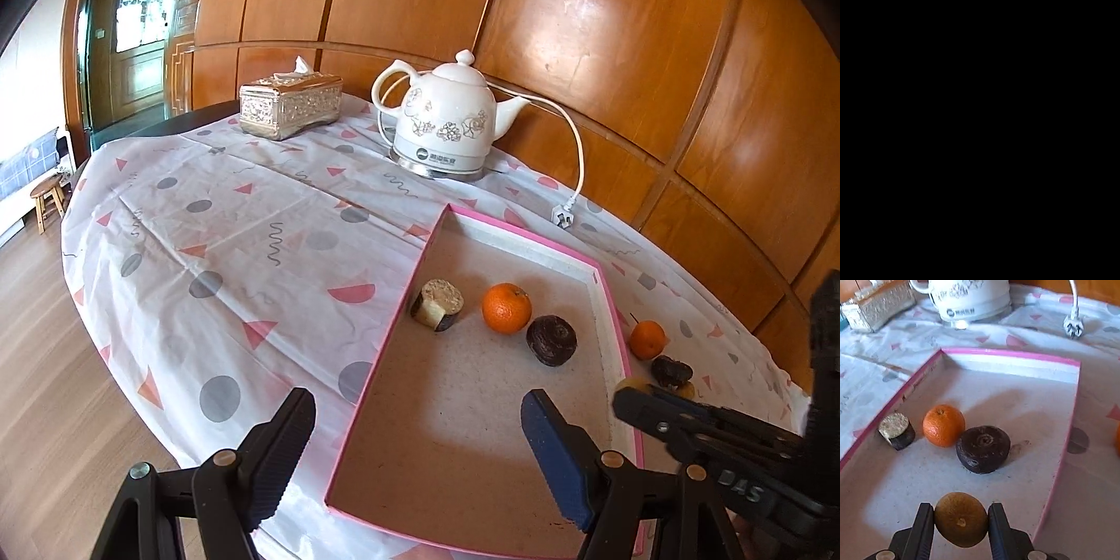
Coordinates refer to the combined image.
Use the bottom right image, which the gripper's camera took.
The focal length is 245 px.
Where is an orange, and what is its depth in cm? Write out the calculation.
Pixel: (943, 425)
Opposite edges: (930, 442), (954, 407)
Size in the image = √((954 − 930)² + (442 − 407)²) = 42 px
Actual size ≈ 3.9 cm
Depth = focal length × actual size ÷ size in the image = 245 × 3.9 ÷ 42 = 22.8 cm
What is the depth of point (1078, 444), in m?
0.206
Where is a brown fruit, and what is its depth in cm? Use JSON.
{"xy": [960, 523], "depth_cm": 10.6}
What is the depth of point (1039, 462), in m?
0.202
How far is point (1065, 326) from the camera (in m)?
0.316
